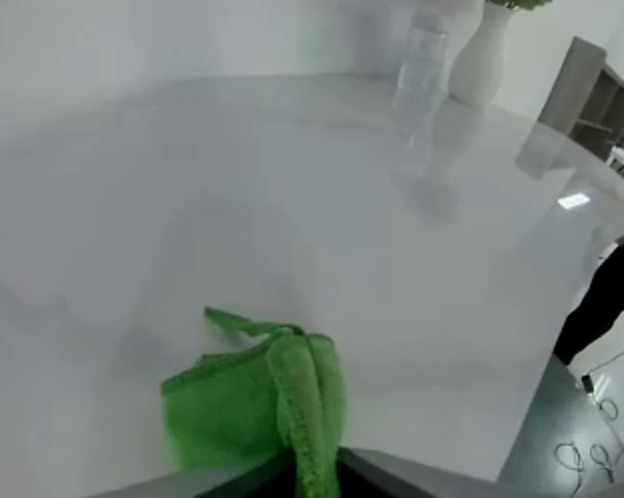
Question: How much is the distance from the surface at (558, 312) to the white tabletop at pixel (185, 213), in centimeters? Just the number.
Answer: 27.6

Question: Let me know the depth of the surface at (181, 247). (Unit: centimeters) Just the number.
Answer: 18.7

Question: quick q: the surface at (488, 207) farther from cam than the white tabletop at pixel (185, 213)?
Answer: Yep.

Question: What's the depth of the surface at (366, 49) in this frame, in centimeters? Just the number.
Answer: 55.4

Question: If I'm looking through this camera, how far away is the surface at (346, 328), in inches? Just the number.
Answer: 6.0

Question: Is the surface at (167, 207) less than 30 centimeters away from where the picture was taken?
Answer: Yep.

